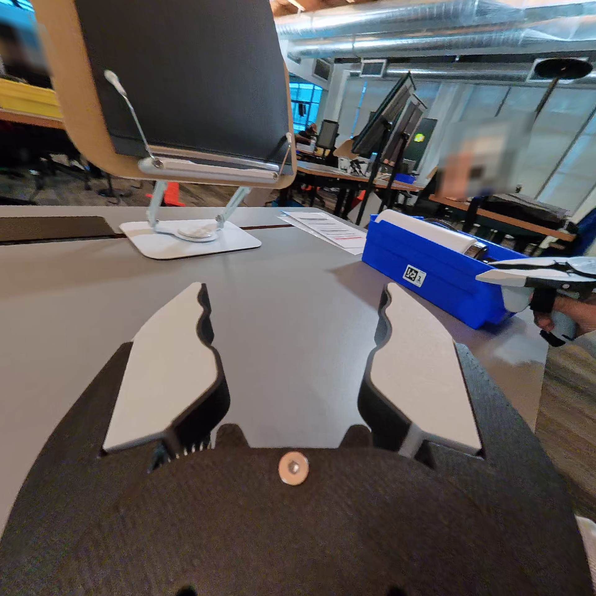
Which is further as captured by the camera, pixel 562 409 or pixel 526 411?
pixel 562 409

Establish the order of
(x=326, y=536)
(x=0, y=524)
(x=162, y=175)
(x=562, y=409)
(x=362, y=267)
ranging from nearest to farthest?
(x=326, y=536)
(x=0, y=524)
(x=162, y=175)
(x=362, y=267)
(x=562, y=409)

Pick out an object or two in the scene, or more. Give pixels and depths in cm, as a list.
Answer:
- white stand (190, 238): 46.3 cm
- blue bin (435, 271): 44.7 cm
- dark panel (187, 80): 33.5 cm
- grey table (290, 338): 30.1 cm
- printed sheet (325, 229): 73.7 cm

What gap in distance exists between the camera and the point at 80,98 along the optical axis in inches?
10.52

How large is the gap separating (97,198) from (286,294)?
10.531 feet

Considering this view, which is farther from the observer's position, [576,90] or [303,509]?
[576,90]

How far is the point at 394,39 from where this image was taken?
4.571 m

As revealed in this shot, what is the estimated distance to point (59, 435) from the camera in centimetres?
5.9

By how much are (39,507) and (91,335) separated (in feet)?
0.819

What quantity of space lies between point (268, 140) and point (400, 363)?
0.465 m

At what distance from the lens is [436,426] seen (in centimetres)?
6.1

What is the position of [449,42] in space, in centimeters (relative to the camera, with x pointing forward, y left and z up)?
(410.4, -249.4, 420.1)

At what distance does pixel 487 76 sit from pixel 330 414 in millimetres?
7336

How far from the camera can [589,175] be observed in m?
4.702

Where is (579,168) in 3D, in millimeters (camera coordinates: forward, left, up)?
(4781, -5386, 2484)

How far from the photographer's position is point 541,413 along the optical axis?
4.290 ft

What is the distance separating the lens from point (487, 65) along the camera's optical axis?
475.2cm

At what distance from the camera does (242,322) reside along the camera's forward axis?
1.009ft
